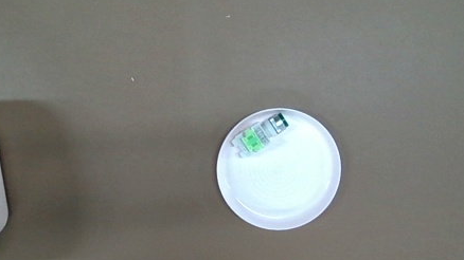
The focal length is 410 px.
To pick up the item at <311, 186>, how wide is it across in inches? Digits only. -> 7.4
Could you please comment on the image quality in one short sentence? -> The image is somewhat soft and low in detail, though the main items are still visible.
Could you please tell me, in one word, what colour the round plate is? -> White
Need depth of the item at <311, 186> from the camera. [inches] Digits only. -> 24.9
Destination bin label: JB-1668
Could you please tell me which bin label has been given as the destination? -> Bin label JB-1668
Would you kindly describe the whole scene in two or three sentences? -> A round white plate sits on a plain brownish-grey surface, with a small bright green and pale grey object resting near its upper left edge. Part of a pale object is visible at the left edge of the photo, with a darker shadow around it. A couple of tiny light specks are on the surface above the plate.
